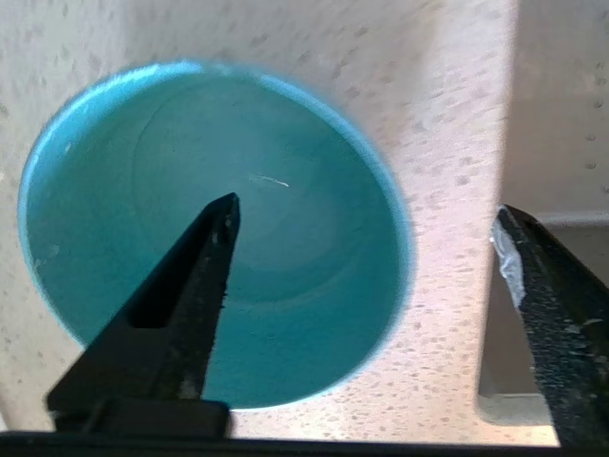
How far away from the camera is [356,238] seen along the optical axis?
174 millimetres

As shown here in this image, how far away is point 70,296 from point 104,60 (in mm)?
91

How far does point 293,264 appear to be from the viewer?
0.607ft

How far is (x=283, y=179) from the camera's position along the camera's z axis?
17.4 centimetres

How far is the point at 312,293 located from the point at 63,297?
9.4 centimetres

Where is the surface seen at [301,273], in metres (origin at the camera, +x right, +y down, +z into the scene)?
(-0.001, 0.020, 0.185)

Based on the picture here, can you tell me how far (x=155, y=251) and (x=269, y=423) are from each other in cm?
11.9

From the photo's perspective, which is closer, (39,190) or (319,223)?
(39,190)

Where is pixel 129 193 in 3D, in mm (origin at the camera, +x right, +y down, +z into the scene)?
(-70, -14, 169)

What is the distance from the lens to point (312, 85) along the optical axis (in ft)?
0.533

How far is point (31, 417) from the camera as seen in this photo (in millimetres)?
227

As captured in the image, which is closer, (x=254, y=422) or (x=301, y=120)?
(x=301, y=120)

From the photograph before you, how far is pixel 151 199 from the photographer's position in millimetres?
175

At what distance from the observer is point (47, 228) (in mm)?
135

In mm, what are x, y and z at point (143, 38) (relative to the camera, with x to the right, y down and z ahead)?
(-61, -72, 159)

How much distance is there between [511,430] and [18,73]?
291 millimetres

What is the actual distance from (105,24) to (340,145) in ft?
0.327

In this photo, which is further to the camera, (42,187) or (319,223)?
(319,223)

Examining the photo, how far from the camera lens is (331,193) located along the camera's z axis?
17.3 cm

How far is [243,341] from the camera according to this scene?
0.175 metres

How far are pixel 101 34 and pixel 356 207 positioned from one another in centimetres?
11.9
